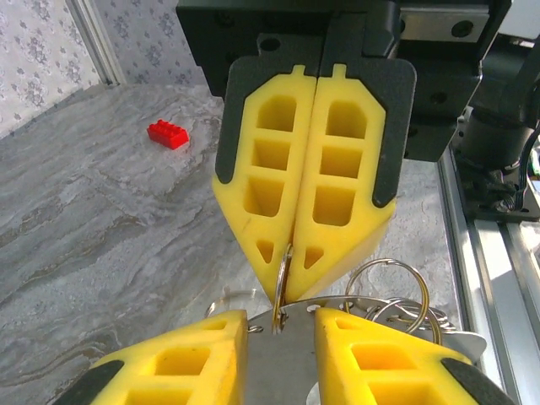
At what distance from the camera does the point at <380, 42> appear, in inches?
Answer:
Close to 3.6 in.
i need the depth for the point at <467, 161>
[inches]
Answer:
The camera is 15.3 in from the point at <467, 161>.
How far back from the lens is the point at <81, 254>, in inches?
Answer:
The depth is 14.2 in.
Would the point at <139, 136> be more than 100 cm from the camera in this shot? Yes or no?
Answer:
no
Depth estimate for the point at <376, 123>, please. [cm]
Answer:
I'd say 8.8 cm.
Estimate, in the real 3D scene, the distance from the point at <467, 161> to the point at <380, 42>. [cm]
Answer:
approx 35.9 cm
